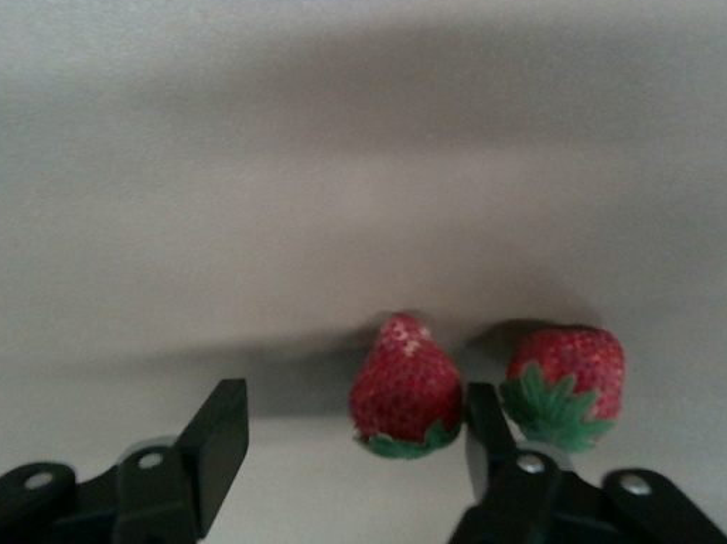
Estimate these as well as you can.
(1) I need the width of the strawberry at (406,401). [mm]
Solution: Maybe 29mm.
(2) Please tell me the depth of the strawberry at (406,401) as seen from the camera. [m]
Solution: Somewhere near 0.141m.
